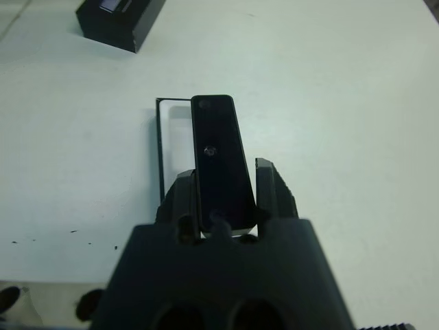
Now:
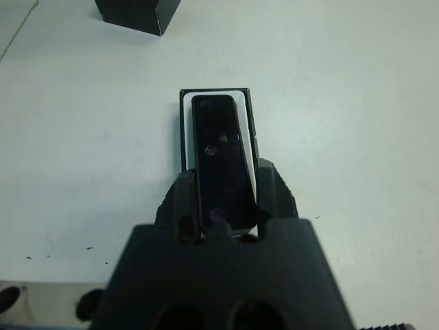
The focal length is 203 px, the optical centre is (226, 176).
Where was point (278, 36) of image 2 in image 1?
[235, 59]
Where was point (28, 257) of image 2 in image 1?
[14, 242]
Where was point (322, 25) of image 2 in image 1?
[270, 52]
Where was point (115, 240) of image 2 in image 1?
[98, 225]
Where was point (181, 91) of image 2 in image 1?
[157, 99]
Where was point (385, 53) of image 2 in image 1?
[319, 76]
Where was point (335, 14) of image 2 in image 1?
[281, 43]
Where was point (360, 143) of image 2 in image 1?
[300, 144]
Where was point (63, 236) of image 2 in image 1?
[48, 222]
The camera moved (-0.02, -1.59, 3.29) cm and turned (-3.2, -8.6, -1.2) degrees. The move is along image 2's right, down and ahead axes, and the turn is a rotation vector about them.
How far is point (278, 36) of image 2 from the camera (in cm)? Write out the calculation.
Match in image 1: (235, 59)
Lens distortion: small
Corrected for the turn = (235, 59) rotated by (3.2, 8.6, 1.2) degrees = (270, 41)
Disparity in x = 270 − 278 = -8 px, too small to triangulate
Depth by eye ≈ 19.5 cm
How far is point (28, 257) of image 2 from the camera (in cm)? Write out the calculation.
Match in image 1: (14, 242)
Lens distortion: too large to triangulate
Depth by eye ≈ 12.3 cm
